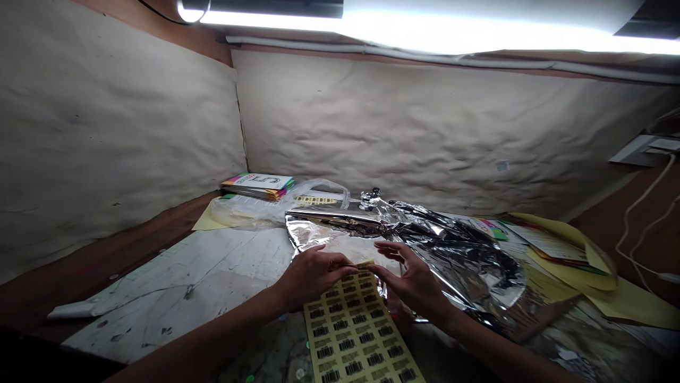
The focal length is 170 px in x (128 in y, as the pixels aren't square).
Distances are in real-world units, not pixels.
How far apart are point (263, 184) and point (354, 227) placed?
35.1cm

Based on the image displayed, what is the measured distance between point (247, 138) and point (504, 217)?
1.031m

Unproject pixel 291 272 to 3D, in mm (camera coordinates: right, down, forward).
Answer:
(-62, 165, 254)

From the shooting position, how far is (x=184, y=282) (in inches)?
11.91

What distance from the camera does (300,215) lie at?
45.4 cm

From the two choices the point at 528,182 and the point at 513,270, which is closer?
the point at 513,270

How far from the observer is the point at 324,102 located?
485mm

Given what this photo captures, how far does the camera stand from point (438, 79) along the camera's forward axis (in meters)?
0.401

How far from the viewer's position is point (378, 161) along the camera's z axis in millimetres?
569

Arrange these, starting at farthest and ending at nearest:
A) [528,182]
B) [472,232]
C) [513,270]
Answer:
[528,182] > [472,232] > [513,270]

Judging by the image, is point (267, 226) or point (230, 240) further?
point (267, 226)

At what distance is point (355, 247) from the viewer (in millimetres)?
431

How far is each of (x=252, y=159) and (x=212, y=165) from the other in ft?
0.561

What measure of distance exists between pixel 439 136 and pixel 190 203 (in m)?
0.766

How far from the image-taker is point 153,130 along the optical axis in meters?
0.342

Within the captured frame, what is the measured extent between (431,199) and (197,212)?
2.580 feet

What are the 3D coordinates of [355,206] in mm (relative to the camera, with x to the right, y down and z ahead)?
(90, 79, 658)

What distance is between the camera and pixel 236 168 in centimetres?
61.6

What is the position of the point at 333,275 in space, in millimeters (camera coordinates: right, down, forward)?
(3, 177, 265)

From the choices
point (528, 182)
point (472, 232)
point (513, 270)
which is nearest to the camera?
point (513, 270)

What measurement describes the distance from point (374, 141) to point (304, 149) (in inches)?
9.51

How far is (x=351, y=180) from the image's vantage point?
63.5cm

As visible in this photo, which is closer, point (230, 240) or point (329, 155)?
point (230, 240)
